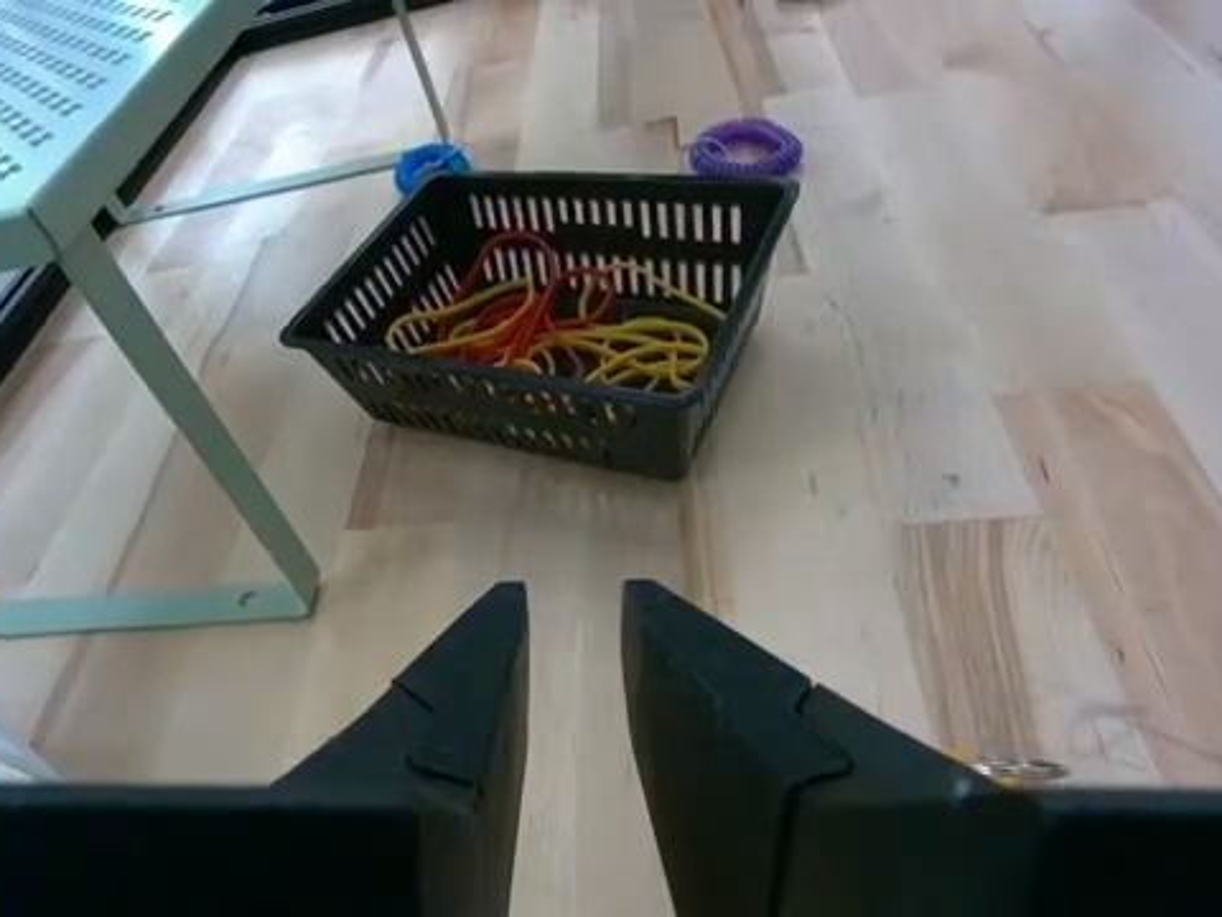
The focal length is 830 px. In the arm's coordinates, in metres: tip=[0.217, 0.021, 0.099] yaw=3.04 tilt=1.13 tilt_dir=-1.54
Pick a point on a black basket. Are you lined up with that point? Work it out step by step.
Black basket: at (693, 227)
Going straight down, the gripper lands at: (675, 882)
Gap right in the image ~ 0.039 m
Gap up in the image ~ 0.207 m
Image right, in the arm's axes = (cos(yaw), sin(yaw)) = (cos(3.04), sin(3.04)) = (-0.995, 0.101)
Image up, in the arm's axes = (-sin(yaw), cos(yaw)) = (-0.101, -0.995)
Move = gap right * image right + gap up * image up = 0.039 * (-0.995, 0.101) + 0.207 * (-0.101, -0.995) = (-0.060, -0.202) m
New position = tip + move = (0.217, 0.021) + (-0.060, -0.202) = (0.157, -0.181) m
Length of the move = sqrt((-0.060)**2 + (-0.202)**2) = 0.211 m
Lined up (within 0.02 m)? 0.211 >= 0.02, so no
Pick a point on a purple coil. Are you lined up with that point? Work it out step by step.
Purple coil: at (752, 131)
Going straight down, the gripper lands at: (675, 882)
Gap right in the image ~ 0.084 m
Gap up in the image ~ 0.332 m
Image right, in the arm's axes = (cos(yaw), sin(yaw)) = (cos(3.04), sin(3.04)) = (-0.995, 0.101)
Image up, in the arm's axes = (-sin(yaw), cos(yaw)) = (-0.101, -0.995)
Move = gap right * image right + gap up * image up = 0.084 * (-0.995, 0.101) + 0.332 * (-0.101, -0.995) = (-0.117, -0.322) m
New position = tip + move = (0.217, 0.021) + (-0.117, -0.322) = (0.100, -0.301) m
Length of the move = sqrt((-0.117)**2 + (-0.322)**2) = 0.343 m
Lined up (within 0.02 m)? 0.343 >= 0.02, so no
